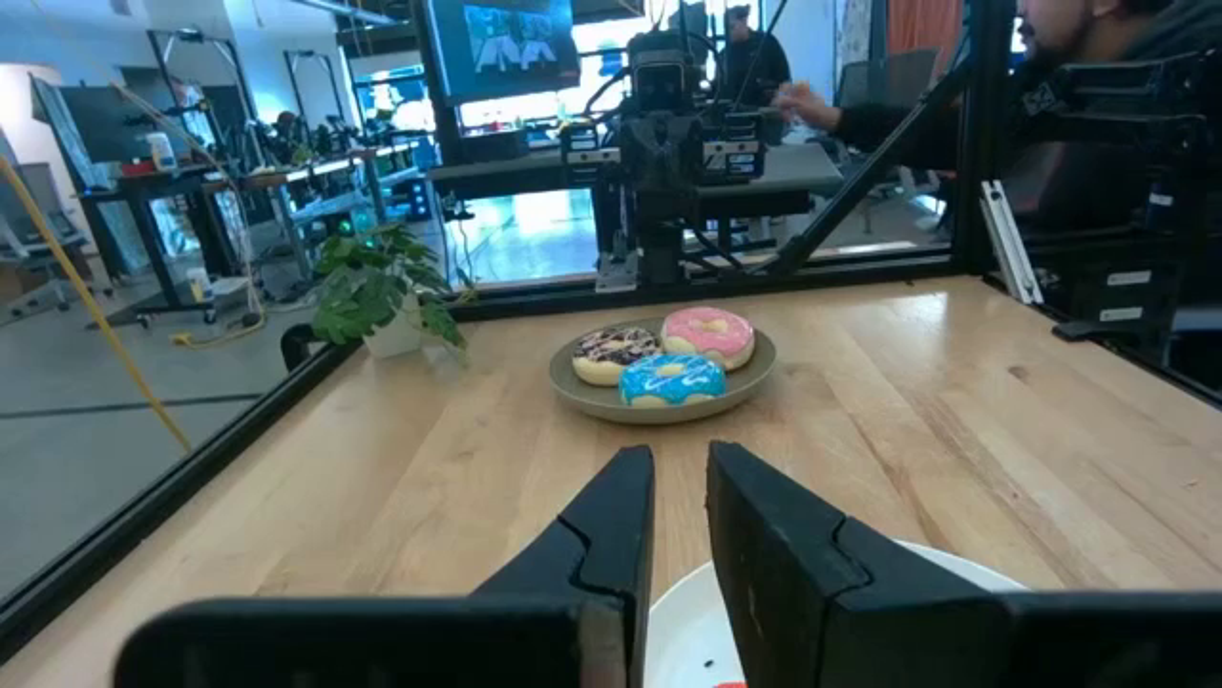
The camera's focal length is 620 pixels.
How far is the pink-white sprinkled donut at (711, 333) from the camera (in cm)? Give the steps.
True size ≈ 8.0 cm
Opposite edges: (664, 321), (753, 350)
Size in the image = √((753 − 664)² + (350 − 321)²) = 94 px
Distance from the camera = focal length × true size / size in the image = 620 × 8.0 / 94 = 52.8 cm
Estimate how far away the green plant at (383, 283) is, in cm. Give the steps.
True size ≈ 11.9 cm
Opposite edges: (323, 281), (447, 287)
Size in the image = √((447 − 323)² + (287 − 281)²) = 124 px
Distance from the camera = focal length × true size / size in the image = 620 × 11.9 / 124 = 59.5 cm
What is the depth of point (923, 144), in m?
0.71
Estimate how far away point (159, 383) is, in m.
2.60
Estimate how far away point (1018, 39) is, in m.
0.63
